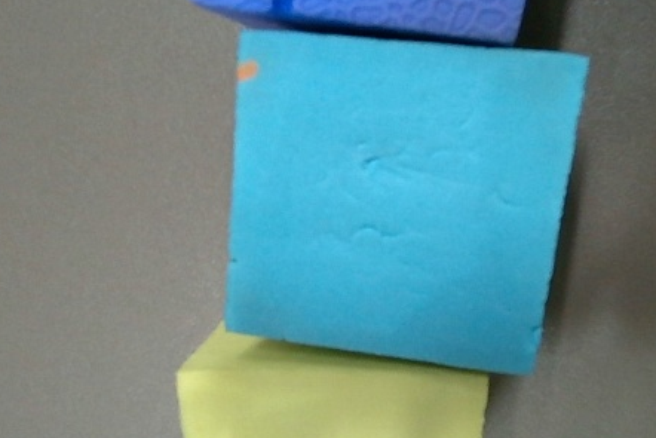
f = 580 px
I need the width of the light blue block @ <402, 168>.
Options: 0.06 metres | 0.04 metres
0.06 metres
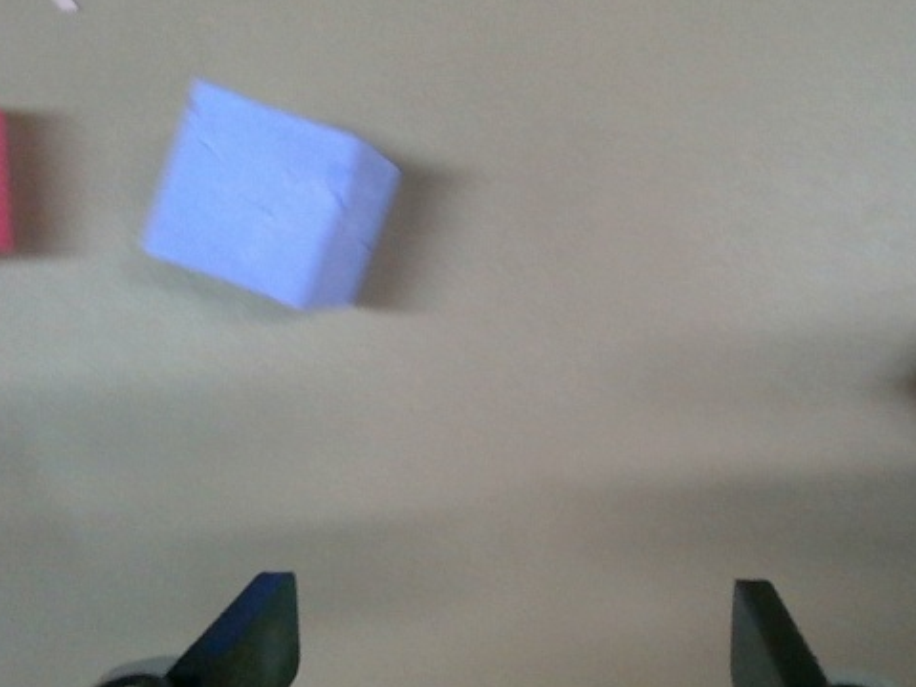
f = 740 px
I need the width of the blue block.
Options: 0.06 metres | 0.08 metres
0.08 metres
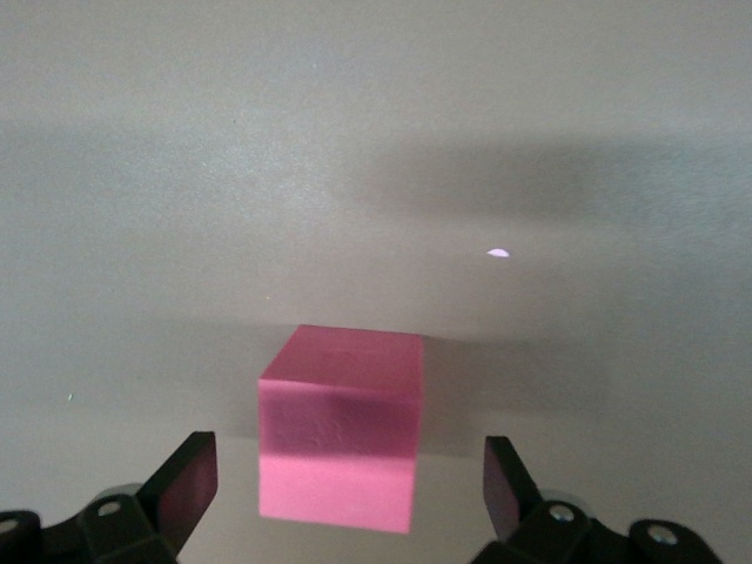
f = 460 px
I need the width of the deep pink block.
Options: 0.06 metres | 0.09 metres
0.06 metres
